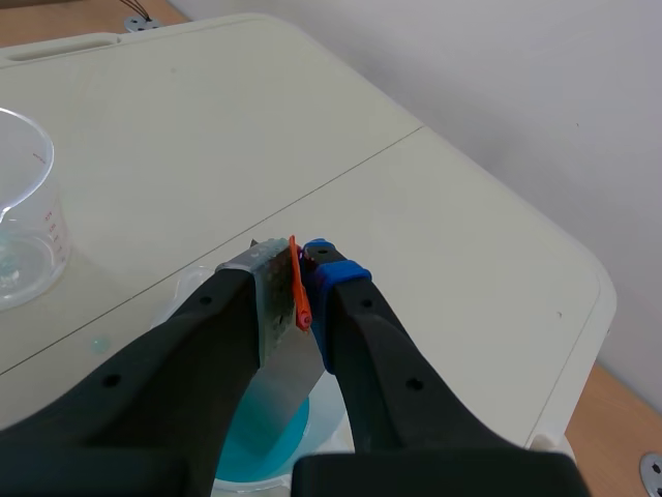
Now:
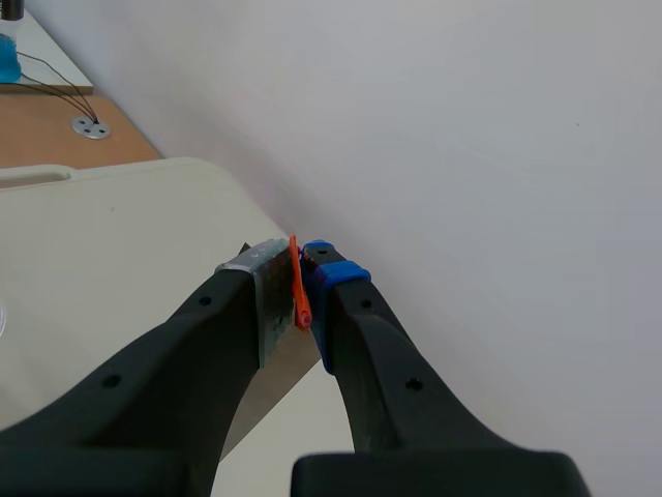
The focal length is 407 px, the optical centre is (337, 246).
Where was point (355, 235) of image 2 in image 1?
[458, 83]
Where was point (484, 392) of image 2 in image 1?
[642, 255]
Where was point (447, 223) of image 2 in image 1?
[590, 32]
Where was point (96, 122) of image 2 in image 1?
[149, 20]
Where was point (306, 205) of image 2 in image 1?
[393, 60]
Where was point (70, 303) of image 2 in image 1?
[144, 169]
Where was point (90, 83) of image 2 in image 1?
out of view
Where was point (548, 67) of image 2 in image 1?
out of view
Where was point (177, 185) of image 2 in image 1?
[241, 41]
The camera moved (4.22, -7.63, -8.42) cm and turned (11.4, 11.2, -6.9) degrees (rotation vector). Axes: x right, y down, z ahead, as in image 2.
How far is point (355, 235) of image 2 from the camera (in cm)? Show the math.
Same point in image 1: (458, 83)
Lens distortion: small
Corrected for the turn = (458, 83) rotated by (-11.4, -11.2, 6.9) degrees = (383, 185)
Parallax in y = 185 - 235 = -50 px
Pixels from centre = 185 - 246 = -61 px
Depth = (focal length * move down - pixels from centre * move ahead) / parallax = (407 * (-7.63) - (-61) * (-8.42)) / (-50) = (-3105.41 - 513.62) / (-50) = -3619.03 / (-50) = 72.4 cm
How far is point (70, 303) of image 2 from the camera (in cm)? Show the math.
Same point in image 1: (144, 169)
Lens distortion: small
Corrected for the turn = (144, 169) rotated by (-11.4, -11.2, 6.9) degrees = (49, 217)
Parallax in y = 217 - 303 = -86 px
Pixels from centre = 217 - 246 = -29 px
Depth = (focal length * move down - pixels from centre * move ahead) / parallax = (407 * (-7.63) - (-29) * (-8.42)) / (-86) = (-3105.41 - 244.18) / (-86) = -3349.59 / (-86) = 38.9 cm
